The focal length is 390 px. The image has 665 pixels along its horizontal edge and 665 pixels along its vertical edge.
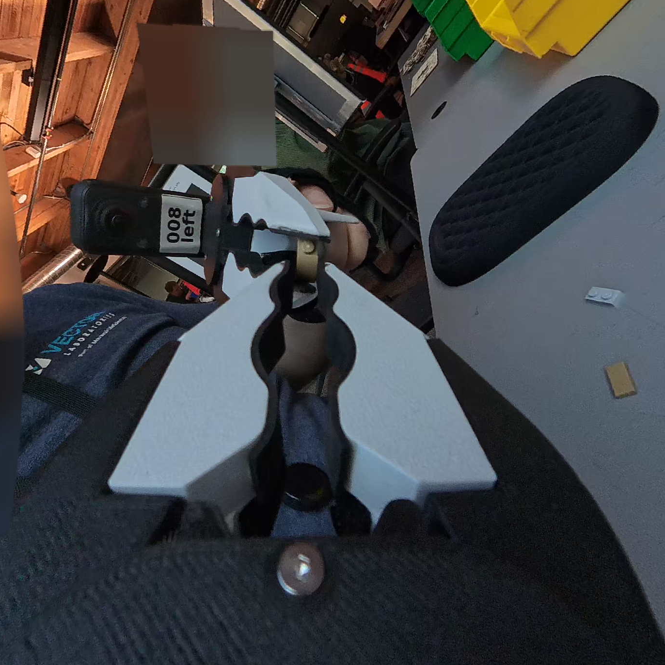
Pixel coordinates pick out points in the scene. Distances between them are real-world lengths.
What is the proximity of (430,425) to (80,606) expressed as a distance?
0.06m

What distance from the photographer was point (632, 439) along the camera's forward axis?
0.18 m

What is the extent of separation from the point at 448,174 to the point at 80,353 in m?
0.44

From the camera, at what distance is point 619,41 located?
31.7 cm

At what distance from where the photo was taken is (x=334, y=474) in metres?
0.26

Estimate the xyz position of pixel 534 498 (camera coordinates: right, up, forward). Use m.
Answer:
(0.032, -0.026, 0.067)

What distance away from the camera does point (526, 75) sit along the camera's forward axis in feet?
1.42

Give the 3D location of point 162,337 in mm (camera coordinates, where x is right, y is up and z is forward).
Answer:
(-151, -2, 336)

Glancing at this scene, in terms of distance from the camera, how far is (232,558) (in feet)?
0.17

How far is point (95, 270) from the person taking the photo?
405.5 cm

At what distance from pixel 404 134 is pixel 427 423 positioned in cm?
126.4

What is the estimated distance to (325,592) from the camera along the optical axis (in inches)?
2.03

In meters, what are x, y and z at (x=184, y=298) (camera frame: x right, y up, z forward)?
(-1.516, 0.369, 3.849)

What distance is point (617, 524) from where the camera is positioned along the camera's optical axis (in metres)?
0.17

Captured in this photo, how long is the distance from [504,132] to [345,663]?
478 millimetres

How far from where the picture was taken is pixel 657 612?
0.15 m

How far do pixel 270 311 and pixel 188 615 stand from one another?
6.8cm
